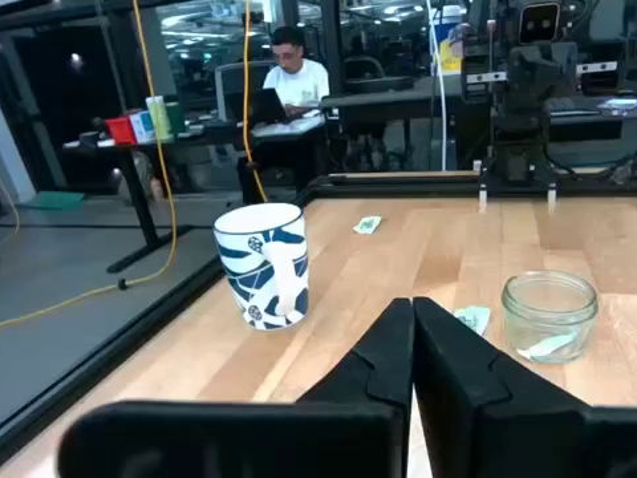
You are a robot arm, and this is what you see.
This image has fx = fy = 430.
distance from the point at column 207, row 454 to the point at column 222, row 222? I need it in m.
0.39 m
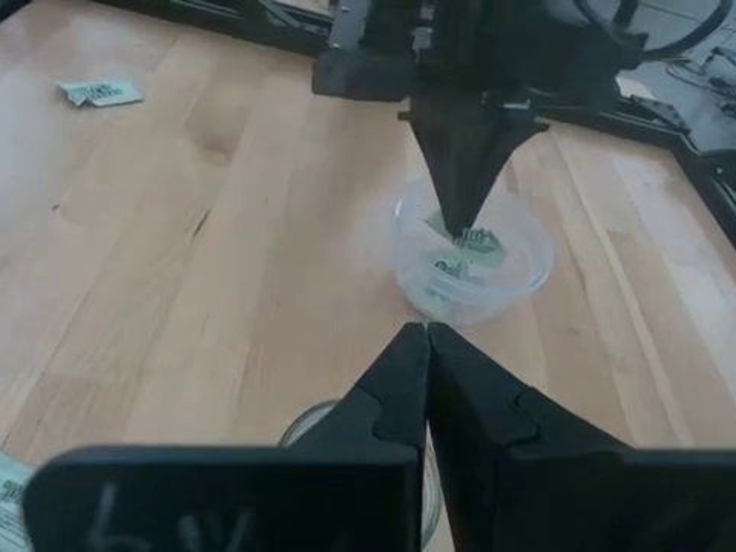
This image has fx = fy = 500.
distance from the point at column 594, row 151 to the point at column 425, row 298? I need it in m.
0.35 m
